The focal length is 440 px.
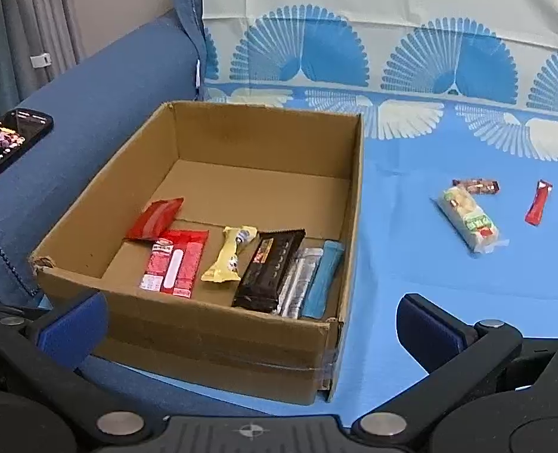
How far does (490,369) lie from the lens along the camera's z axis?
7.3 cm

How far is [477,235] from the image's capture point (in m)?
0.537

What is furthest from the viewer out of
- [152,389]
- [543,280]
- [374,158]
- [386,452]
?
[374,158]

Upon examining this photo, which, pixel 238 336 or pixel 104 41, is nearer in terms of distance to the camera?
pixel 238 336

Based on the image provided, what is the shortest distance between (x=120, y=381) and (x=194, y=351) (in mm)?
119

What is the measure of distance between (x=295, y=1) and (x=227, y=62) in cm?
18.8

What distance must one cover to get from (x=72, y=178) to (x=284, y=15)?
0.523m

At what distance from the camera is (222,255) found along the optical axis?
473mm

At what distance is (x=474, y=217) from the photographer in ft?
1.837

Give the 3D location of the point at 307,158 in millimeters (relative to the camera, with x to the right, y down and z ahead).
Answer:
(41, -96, 629)

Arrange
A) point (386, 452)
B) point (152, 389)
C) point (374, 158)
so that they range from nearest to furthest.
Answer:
point (386, 452) < point (152, 389) < point (374, 158)

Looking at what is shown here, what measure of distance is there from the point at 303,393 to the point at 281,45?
2.183 feet

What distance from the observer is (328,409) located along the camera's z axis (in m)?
0.396

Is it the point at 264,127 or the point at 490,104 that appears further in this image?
the point at 490,104

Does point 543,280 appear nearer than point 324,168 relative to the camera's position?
Yes

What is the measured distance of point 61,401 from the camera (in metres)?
0.062

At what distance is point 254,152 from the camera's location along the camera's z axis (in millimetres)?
642

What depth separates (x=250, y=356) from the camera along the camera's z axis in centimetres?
36.6

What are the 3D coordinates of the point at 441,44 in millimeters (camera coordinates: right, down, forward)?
(314, -338, 759)

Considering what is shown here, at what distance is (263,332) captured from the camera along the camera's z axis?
338 mm

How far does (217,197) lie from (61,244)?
24.4 centimetres

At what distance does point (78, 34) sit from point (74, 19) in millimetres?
51

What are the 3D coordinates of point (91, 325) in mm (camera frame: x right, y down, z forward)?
(-52, 29, 115)
